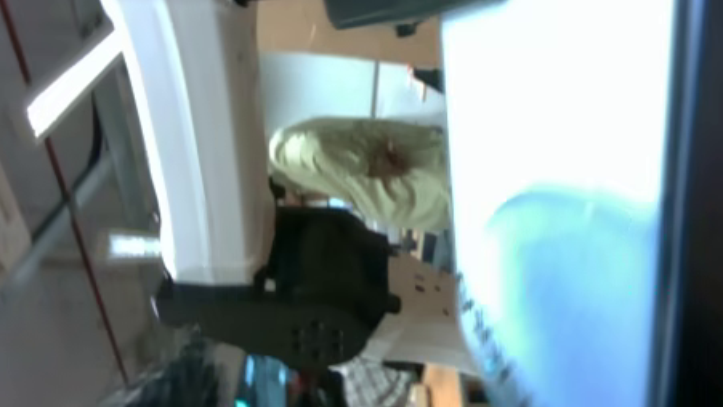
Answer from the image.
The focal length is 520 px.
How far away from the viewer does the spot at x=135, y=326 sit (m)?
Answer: Depth: 3.821 meters.
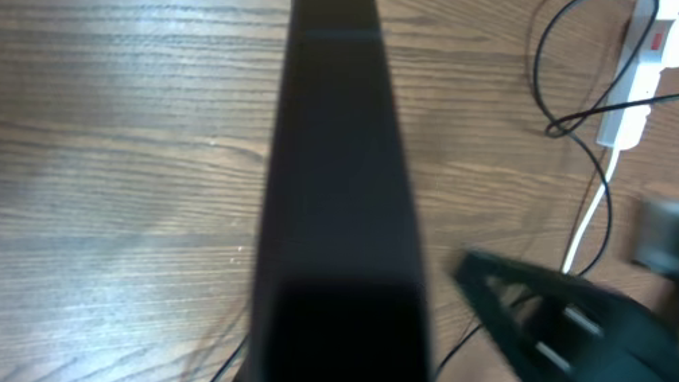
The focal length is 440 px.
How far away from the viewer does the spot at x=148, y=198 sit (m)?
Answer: Depth: 0.284 meters.
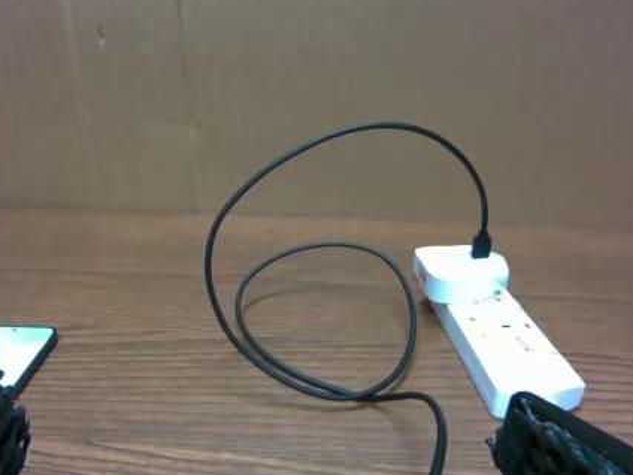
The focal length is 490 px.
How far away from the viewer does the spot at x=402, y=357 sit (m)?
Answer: Depth: 0.388 meters.
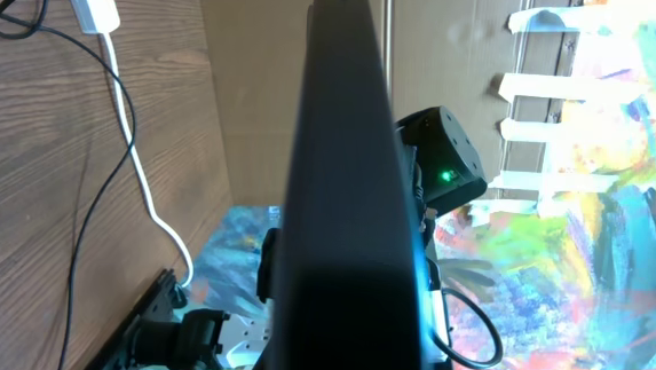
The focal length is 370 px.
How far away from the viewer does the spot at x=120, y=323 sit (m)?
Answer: Depth: 0.557 meters.
